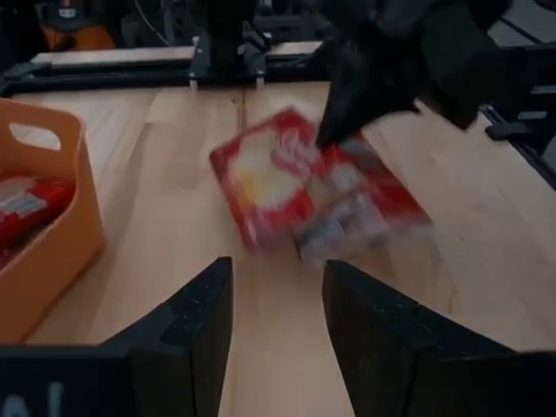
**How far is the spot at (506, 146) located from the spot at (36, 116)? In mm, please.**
about 526 mm

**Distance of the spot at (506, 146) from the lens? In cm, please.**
about 48.7 cm

